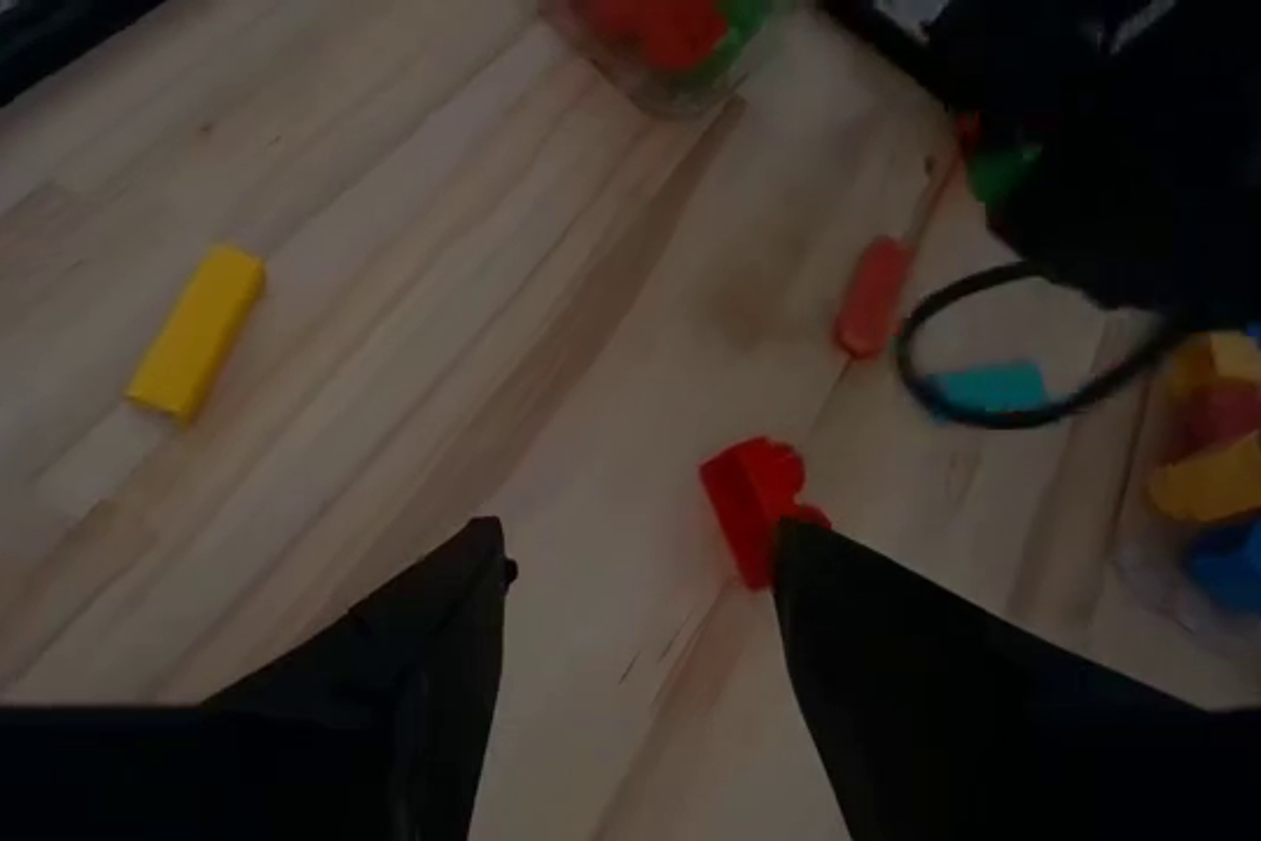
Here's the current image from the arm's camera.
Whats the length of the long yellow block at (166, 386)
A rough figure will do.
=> 8 cm.
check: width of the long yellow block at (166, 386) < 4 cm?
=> Yes.
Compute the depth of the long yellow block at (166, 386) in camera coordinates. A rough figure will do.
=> 29 cm.
